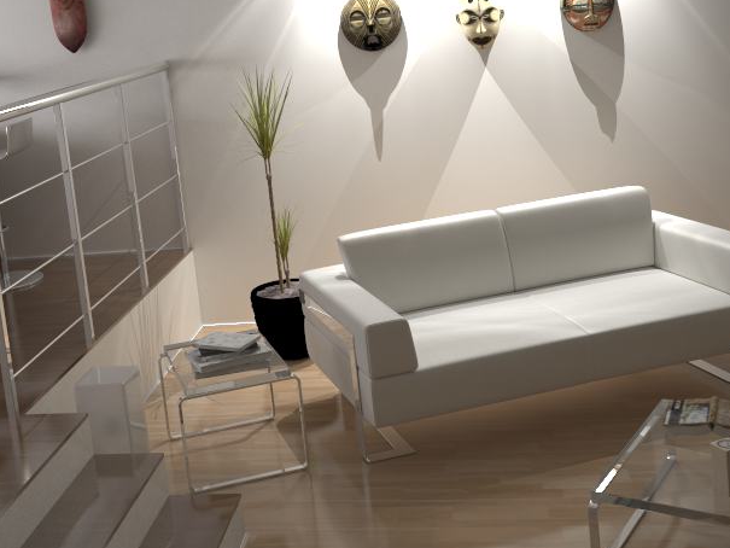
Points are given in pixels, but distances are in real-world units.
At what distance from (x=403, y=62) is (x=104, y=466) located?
9.12 feet

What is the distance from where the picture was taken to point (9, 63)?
18.6ft

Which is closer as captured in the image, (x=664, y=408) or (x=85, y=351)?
(x=664, y=408)

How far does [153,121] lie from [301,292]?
162 cm

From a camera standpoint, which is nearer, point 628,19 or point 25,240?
point 628,19

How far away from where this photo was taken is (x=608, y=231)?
482cm

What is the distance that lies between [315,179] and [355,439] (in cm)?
177

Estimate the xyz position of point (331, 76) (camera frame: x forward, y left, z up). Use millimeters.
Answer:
(5509, 174, 1038)

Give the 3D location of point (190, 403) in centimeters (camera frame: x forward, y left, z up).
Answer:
(486, 79, -58)

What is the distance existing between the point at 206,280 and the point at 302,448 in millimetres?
1819

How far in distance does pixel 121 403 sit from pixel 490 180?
2525mm

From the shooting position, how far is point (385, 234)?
455 centimetres

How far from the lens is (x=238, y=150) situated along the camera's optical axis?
5670mm

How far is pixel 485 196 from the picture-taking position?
560 centimetres

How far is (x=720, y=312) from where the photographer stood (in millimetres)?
4334

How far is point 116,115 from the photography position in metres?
5.68

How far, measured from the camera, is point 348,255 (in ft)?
14.7

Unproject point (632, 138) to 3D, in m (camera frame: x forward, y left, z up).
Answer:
(5.44, -1.35, 0.69)

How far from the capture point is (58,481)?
3362 mm

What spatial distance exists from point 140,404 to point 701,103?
317 centimetres

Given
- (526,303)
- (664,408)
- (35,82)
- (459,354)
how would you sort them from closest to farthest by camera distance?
1. (664,408)
2. (459,354)
3. (526,303)
4. (35,82)

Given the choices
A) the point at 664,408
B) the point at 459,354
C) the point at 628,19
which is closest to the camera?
the point at 664,408

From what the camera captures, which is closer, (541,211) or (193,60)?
(541,211)
